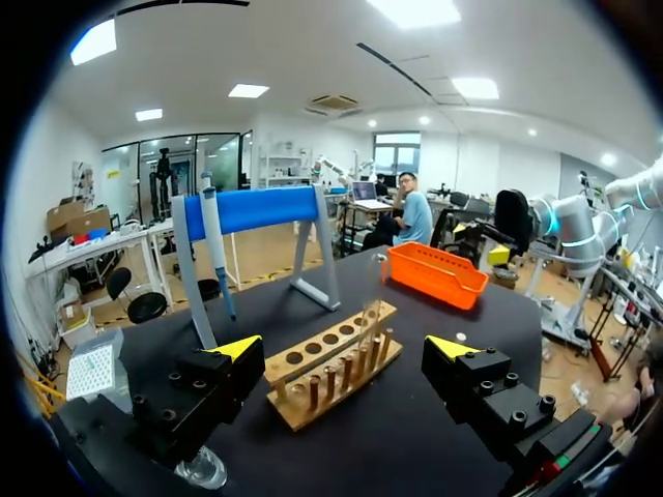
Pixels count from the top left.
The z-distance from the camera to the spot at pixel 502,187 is 12.1 ft.
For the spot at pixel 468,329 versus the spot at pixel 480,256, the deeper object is the spot at pixel 480,256.
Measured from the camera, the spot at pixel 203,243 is 10.2 ft away.
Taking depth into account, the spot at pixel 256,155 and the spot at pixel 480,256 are 15.3 ft apart.
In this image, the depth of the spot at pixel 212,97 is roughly 8.5 ft.
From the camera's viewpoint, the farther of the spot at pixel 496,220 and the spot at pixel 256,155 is the spot at pixel 256,155.
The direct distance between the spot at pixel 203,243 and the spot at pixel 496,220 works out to 12.5 ft.
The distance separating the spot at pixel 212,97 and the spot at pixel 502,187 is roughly 19.8 ft.
